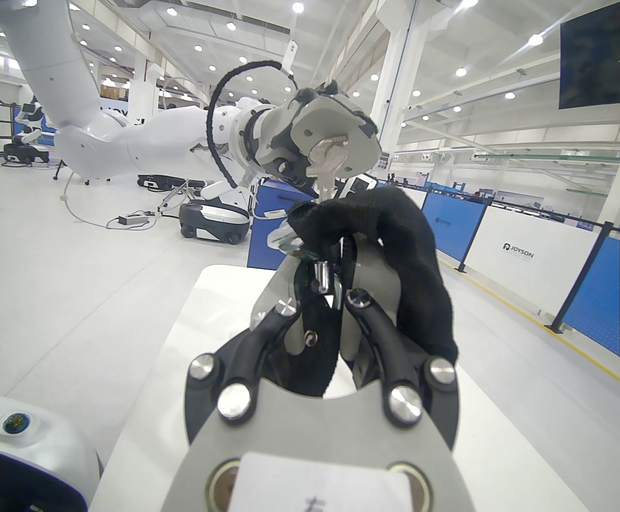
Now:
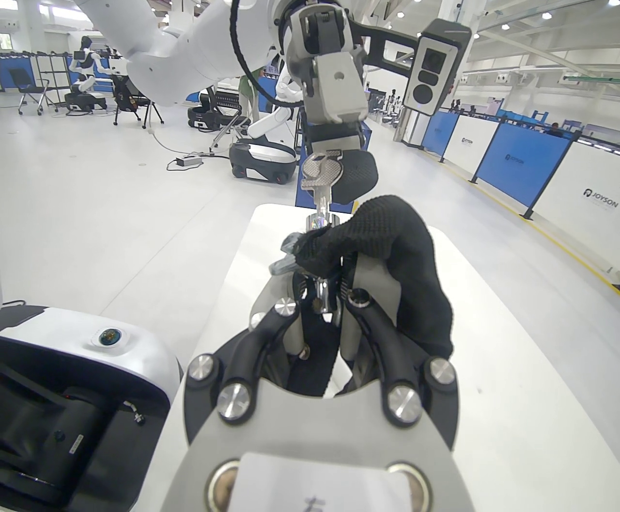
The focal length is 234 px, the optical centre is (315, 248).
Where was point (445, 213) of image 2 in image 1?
hidden
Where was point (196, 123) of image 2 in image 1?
[146, 182]
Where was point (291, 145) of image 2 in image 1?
[245, 207]
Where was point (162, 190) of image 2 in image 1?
[102, 248]
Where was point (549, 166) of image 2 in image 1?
[471, 226]
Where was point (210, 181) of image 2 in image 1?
[155, 240]
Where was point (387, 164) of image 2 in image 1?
hidden
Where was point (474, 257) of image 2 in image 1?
hidden
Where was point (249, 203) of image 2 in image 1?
[196, 264]
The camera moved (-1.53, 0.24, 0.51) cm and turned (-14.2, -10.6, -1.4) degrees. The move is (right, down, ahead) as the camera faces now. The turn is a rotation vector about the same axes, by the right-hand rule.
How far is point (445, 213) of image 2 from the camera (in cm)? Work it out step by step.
Same point in image 1: hidden, so can't triangulate
Estimated depth: about 269.2 cm
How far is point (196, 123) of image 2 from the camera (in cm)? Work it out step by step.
Same point in image 1: (146, 182)
Lens distortion: too large to triangulate
Estimated depth: about 406.3 cm
